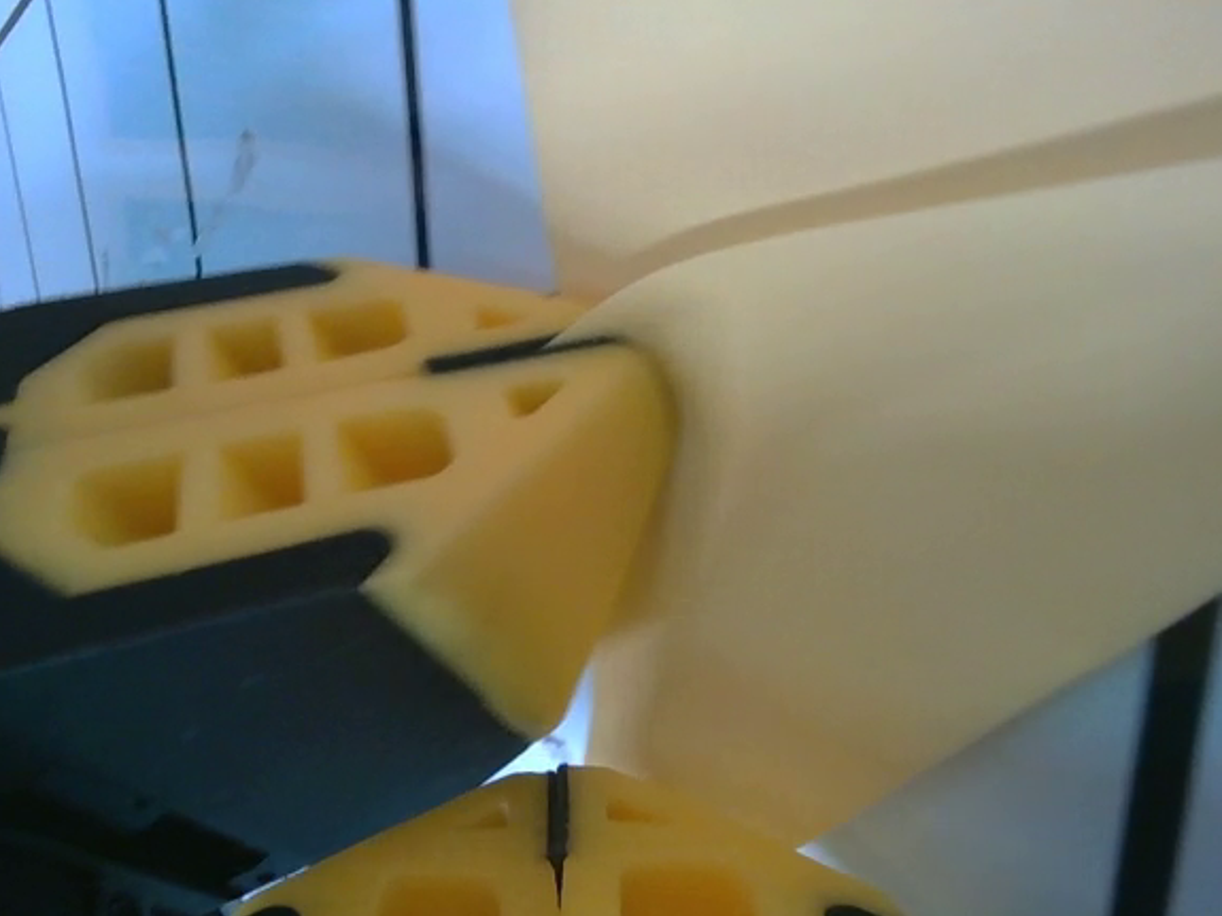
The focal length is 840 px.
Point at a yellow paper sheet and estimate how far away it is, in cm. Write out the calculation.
Pixel: (946, 489)
Endpoints: (895, 217), (920, 767)
Size in pixels = √((920 − 895)² + (767 − 217)²) = 551 px
Real size ≈ 5.1 cm
Distance = focal length × real size / size in pixels = 840 × 5.1 / 551 = 7.8 cm
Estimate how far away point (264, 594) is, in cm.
6.5
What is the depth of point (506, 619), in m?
0.076
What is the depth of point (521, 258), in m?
0.110
